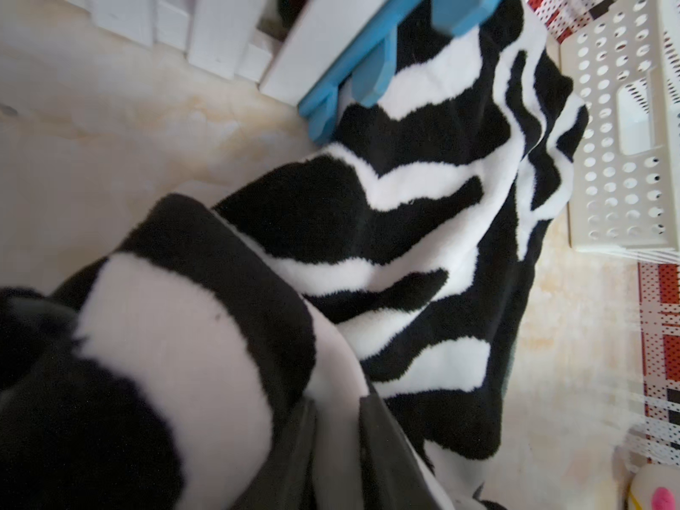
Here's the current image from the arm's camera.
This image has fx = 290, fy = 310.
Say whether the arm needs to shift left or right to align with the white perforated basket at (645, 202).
right
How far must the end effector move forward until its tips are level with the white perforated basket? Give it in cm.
19.3 cm
